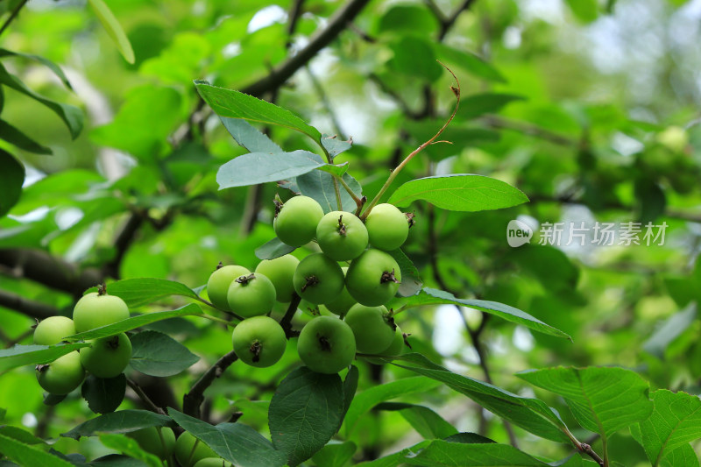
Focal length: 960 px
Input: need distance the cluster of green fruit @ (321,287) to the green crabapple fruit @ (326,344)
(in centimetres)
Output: 2.4 cm
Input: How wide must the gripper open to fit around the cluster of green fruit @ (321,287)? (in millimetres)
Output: 81 mm
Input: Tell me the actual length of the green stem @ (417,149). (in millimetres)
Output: 65 mm
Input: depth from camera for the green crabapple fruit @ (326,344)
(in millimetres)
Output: 365 mm
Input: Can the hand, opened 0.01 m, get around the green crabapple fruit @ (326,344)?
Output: No
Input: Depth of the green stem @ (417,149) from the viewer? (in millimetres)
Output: 359 mm
